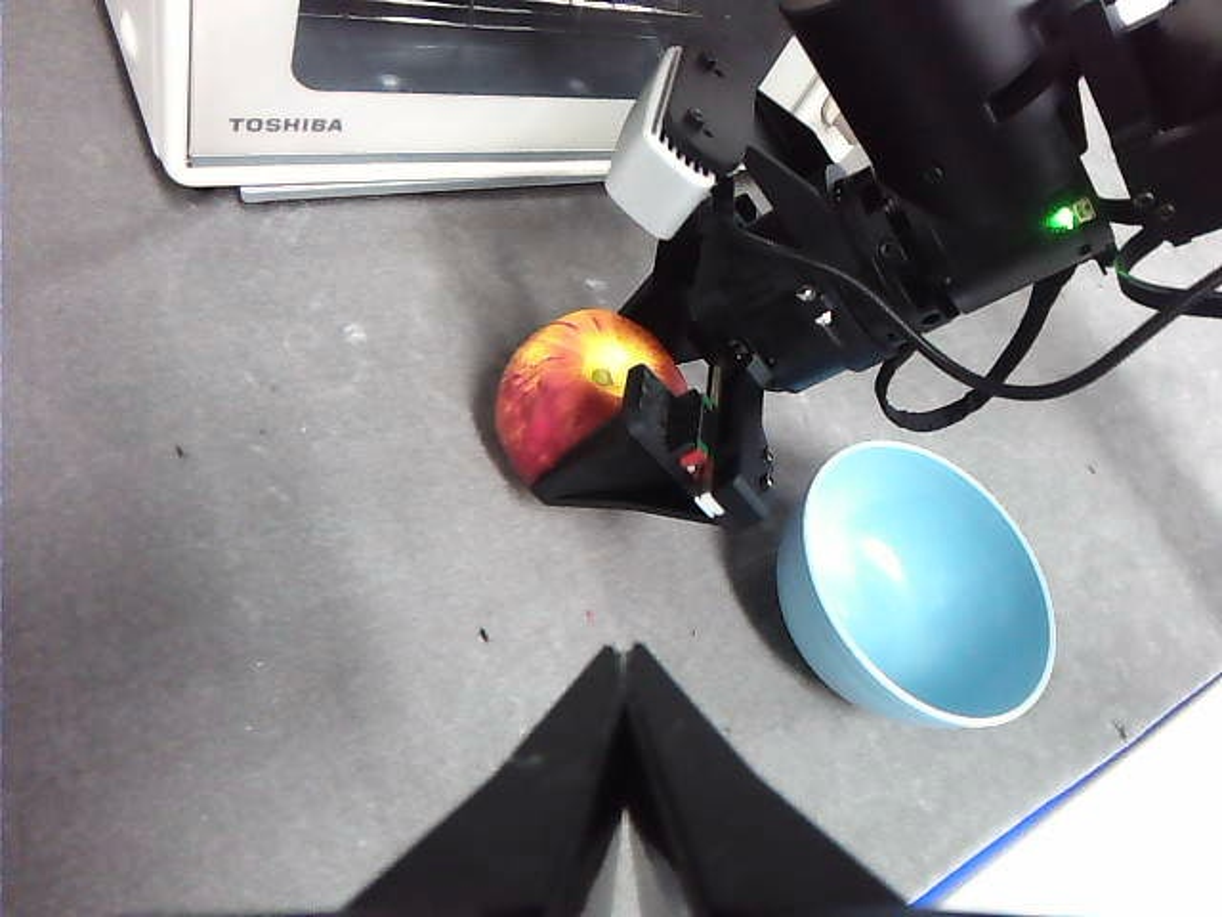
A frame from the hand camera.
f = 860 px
Not the length, the width: how wide is the empty bowl at (917, 583)?
Answer: 12 cm
As seen in the photo, which lies farther from the camera: the empty bowl at (917, 583) or the apple at (573, 373)?
Answer: The empty bowl
Next, the distance between the apple at (573, 373) and the empty bowl at (917, 583).
Answer: 20 cm
